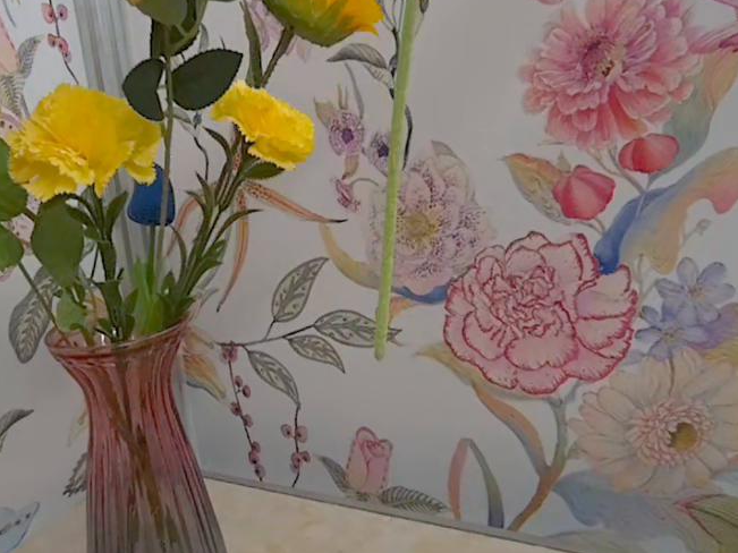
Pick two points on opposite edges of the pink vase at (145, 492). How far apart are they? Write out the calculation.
Physical size ≈ 8.1 cm
Edge pixels: (86, 502), (203, 483)
Size in the image = √((203 − 86)² + (502 − 483)²) = 119 px
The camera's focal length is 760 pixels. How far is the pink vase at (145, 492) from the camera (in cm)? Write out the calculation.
Distance from the camera = focal length × physical size / size in the image = 760 × 8.1 / 119 = 51.7 cm
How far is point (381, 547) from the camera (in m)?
0.62
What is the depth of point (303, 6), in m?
0.47
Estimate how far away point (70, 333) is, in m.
0.51
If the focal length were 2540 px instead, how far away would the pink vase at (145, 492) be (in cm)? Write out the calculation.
Distance from the camera = focal length × physical size / size in the image = 2540 × 8.1 / 119 = 172.9 cm
